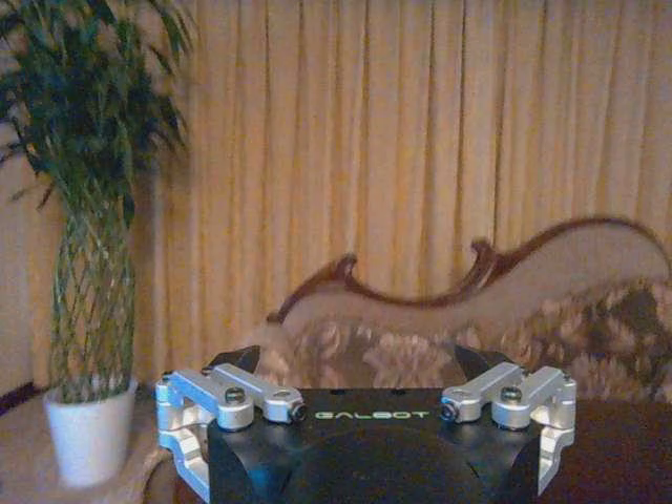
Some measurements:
So how far away from us is the spot at pixel (16,338) in this picture?
223 cm
am i right that the spot at pixel (218,277) is further from camera than the spot at pixel (122,154)
yes
what is distance of the spot at pixel (569,63) to the camera
218 cm
Say how far the spot at pixel (122,154) is from the spot at pixel (16,338).
144 cm
Is the spot at pixel (35,89) or the spot at pixel (273,78) the nearer one?
the spot at pixel (35,89)
